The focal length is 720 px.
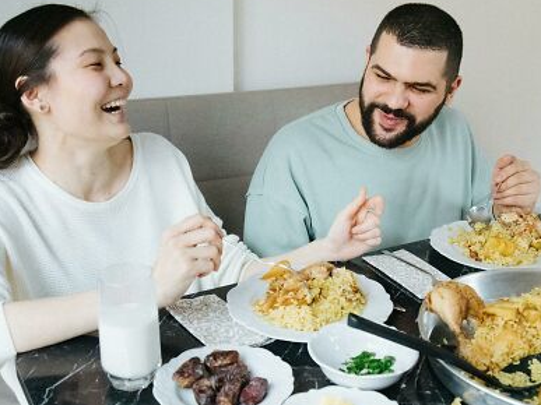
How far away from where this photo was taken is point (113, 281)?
1107mm

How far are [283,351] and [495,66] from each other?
2.69 metres

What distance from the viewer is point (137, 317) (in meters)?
1.07

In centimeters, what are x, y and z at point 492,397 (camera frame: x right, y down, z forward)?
(30, 26, 94)

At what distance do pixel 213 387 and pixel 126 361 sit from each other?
139 millimetres

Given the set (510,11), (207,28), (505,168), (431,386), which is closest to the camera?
(431,386)

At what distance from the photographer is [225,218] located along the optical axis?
2.48m

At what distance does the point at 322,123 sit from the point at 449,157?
39 cm

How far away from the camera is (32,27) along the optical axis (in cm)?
152

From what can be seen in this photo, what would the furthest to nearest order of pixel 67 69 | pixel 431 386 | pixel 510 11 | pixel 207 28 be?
pixel 510 11 → pixel 207 28 → pixel 67 69 → pixel 431 386

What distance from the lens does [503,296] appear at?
4.26 feet

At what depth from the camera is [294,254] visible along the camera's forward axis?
5.20 feet

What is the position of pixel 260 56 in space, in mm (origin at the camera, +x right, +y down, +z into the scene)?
(-37, -572, 2803)

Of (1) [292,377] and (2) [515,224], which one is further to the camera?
(2) [515,224]

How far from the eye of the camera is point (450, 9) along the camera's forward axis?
324 cm

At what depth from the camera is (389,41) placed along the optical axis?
1853 millimetres

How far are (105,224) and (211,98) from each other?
929 mm

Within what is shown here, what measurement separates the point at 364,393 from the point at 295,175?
3.41 ft

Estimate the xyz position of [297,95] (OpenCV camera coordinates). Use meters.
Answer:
(0.10, -0.39, 2.63)

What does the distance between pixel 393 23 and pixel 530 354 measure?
108 cm

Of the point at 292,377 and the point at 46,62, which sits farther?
the point at 46,62

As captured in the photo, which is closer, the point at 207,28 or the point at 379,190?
the point at 379,190

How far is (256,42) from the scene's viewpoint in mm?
2779
